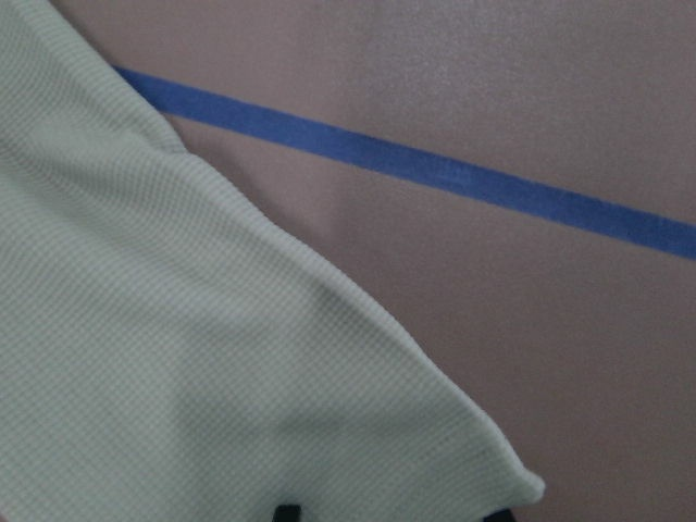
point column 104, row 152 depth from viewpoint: 15.0 cm
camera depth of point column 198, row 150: 15.6 cm
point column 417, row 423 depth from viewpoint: 13.8 cm
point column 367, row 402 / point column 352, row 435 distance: 1.1 cm
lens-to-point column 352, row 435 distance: 14.1 cm
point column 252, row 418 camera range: 14.2 cm
